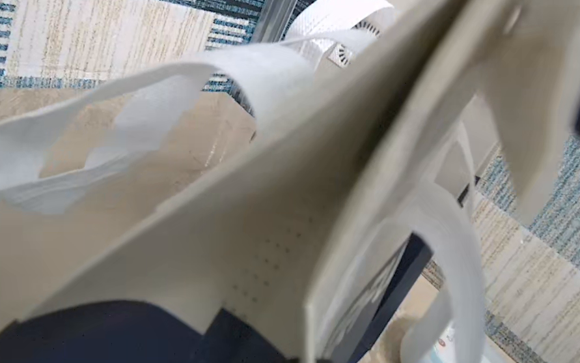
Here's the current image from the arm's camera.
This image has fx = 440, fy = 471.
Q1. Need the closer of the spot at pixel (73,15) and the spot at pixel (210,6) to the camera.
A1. spot at pixel (73,15)

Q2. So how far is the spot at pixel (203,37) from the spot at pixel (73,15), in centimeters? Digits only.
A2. 18

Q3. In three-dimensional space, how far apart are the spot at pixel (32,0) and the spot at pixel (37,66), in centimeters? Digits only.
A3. 7

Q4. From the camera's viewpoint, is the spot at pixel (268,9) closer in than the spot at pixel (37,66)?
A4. No

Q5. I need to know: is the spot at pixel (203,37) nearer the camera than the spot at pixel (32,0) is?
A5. No

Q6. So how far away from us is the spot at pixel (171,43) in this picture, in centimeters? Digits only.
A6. 60

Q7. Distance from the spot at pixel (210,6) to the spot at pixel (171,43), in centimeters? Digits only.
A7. 7

